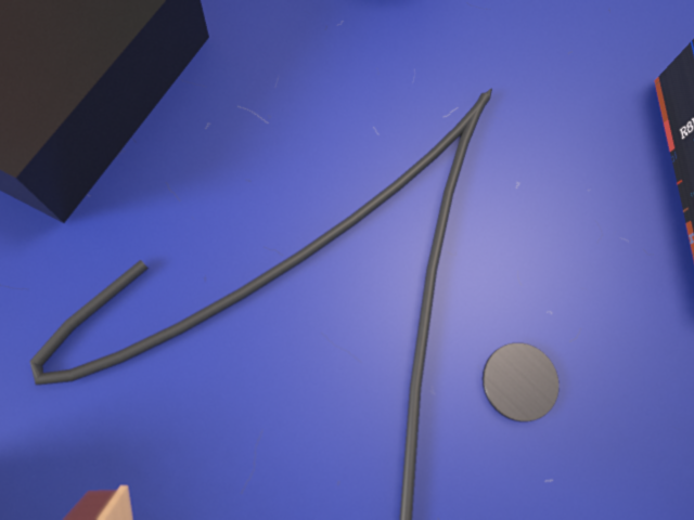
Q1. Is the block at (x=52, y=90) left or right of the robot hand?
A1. left

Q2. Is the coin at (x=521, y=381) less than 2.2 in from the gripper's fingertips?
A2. No.

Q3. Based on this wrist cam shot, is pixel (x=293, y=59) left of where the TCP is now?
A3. Yes.

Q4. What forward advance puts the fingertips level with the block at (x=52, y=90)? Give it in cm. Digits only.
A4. 7.4

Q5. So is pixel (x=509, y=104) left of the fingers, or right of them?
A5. right

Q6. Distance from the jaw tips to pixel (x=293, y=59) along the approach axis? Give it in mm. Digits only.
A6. 127

